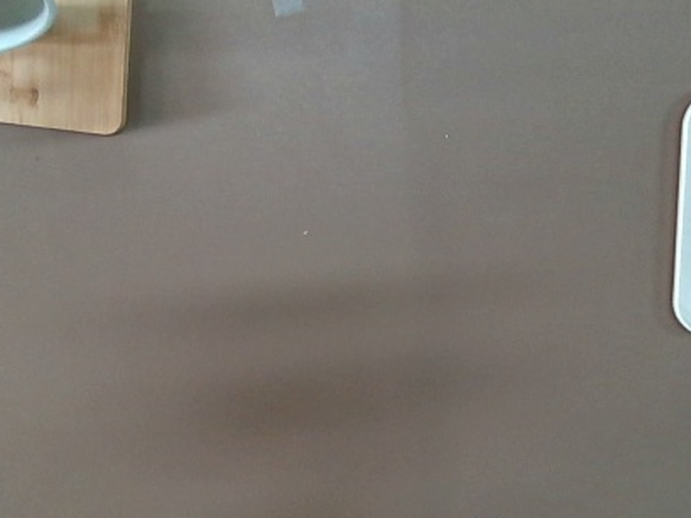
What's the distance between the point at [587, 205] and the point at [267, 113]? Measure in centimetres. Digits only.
28.7

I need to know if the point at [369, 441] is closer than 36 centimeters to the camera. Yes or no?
no

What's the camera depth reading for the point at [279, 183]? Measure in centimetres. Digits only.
56.7

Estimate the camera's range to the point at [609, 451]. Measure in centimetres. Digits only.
62.0

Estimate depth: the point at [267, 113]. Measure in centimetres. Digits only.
55.6

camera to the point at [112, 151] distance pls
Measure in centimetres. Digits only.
55.7

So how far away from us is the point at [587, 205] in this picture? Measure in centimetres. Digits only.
58.0

